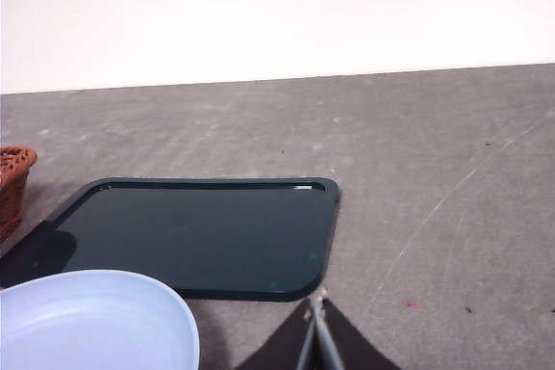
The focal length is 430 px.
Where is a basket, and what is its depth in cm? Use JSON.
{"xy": [17, 159], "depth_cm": 38.8}
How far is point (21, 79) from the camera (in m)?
0.79
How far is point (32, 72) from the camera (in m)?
0.79
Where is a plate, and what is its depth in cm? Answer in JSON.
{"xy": [90, 332], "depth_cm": 29.7}
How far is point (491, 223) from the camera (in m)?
0.35
